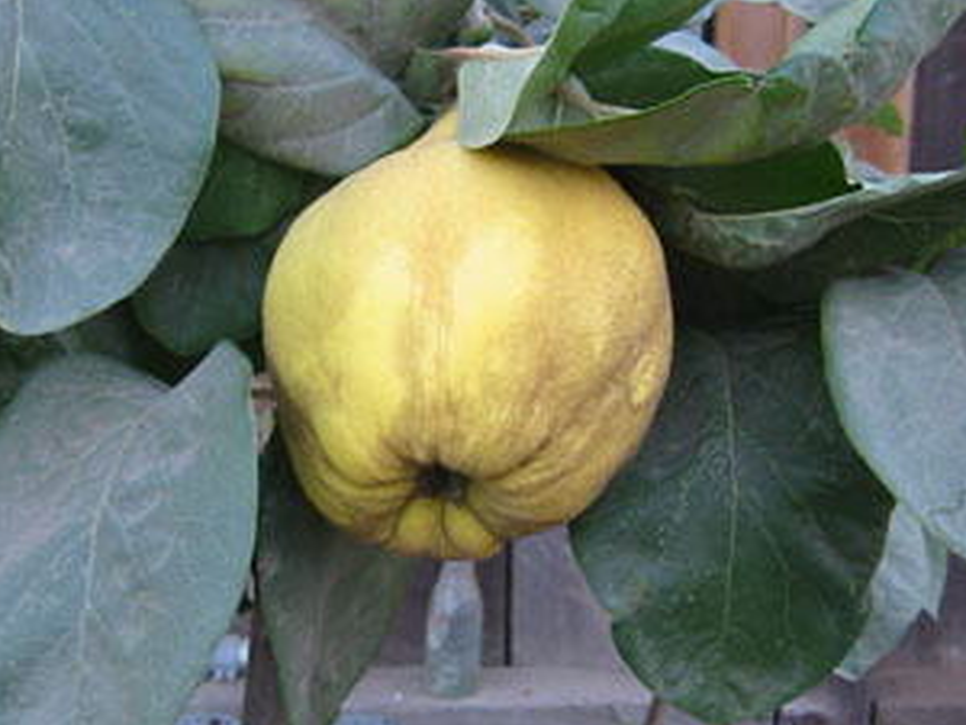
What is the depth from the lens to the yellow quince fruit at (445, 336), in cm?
31.7
